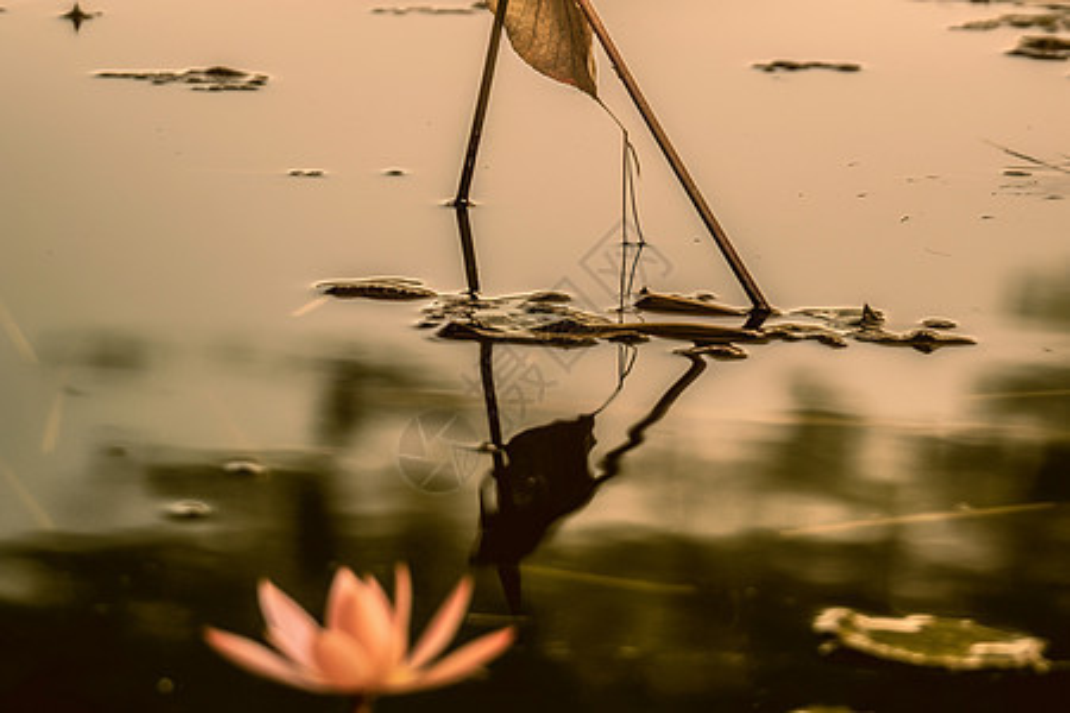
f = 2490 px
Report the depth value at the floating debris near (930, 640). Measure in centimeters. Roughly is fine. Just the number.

115

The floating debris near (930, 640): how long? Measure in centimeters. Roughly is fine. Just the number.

11

